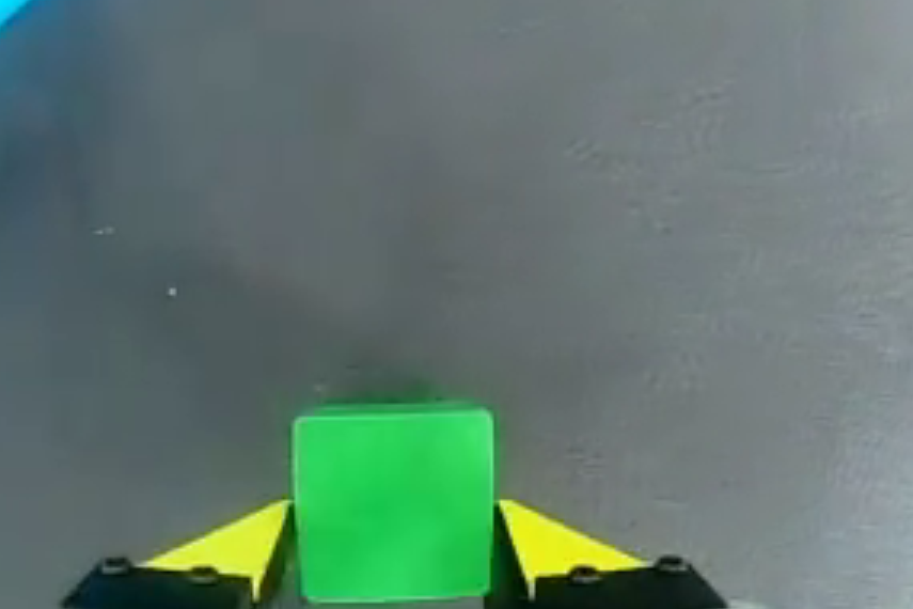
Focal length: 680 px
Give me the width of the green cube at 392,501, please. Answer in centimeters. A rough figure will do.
3

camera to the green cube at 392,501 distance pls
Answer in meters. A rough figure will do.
0.09

